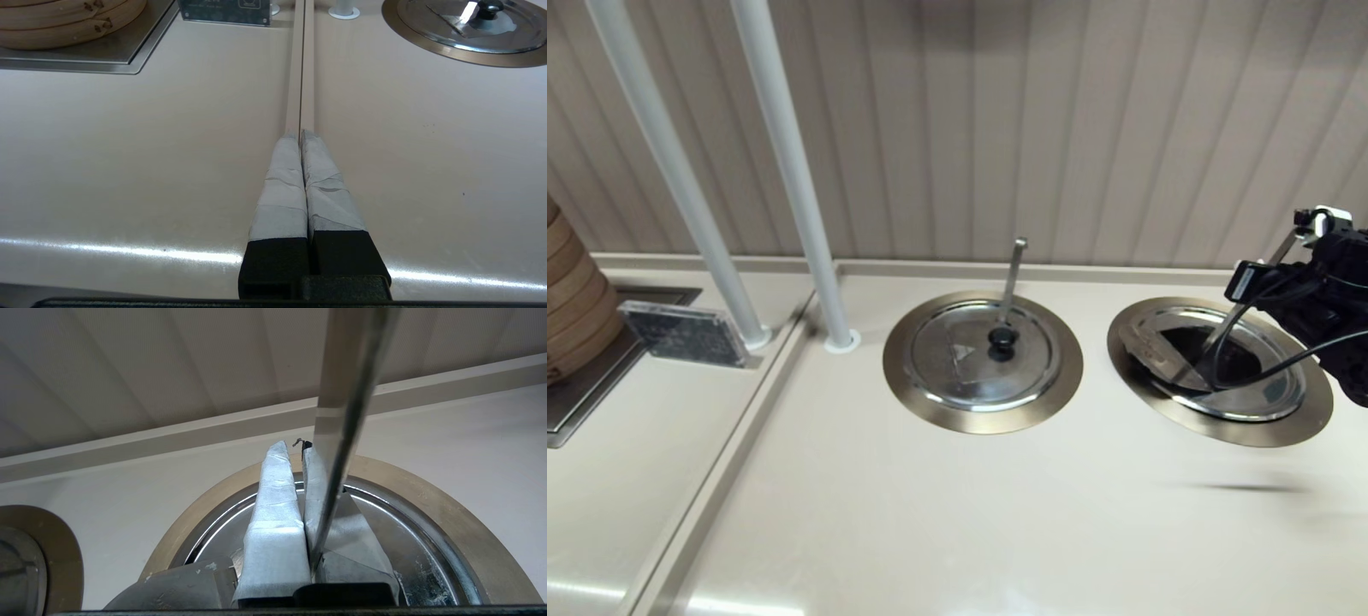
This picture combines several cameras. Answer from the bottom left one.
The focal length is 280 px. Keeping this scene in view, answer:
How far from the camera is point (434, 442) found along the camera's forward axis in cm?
27.0

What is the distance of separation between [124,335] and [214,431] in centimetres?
11.4

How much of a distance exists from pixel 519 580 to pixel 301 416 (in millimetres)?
217

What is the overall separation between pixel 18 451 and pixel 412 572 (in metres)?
0.440

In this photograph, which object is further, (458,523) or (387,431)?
(387,431)

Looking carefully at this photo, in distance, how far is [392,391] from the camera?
28.2 cm

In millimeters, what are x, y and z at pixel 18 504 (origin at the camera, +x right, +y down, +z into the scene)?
(-277, 44, 295)

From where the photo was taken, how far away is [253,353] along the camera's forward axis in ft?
0.846

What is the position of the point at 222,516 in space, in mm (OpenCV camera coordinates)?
(-47, 48, 250)

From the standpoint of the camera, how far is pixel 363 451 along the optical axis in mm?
278

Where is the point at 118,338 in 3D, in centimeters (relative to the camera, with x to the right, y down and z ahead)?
(-13.5, -10.7, 23.5)

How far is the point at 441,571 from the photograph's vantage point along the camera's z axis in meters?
0.199

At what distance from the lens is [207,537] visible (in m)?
0.239

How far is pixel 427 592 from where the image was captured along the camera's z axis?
0.194 m

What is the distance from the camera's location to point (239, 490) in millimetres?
260

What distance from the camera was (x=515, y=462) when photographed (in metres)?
0.246

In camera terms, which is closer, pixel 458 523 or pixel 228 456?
pixel 458 523

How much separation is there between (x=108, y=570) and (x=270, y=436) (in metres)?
0.196

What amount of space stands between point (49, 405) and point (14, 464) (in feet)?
0.287

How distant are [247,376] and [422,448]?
187mm
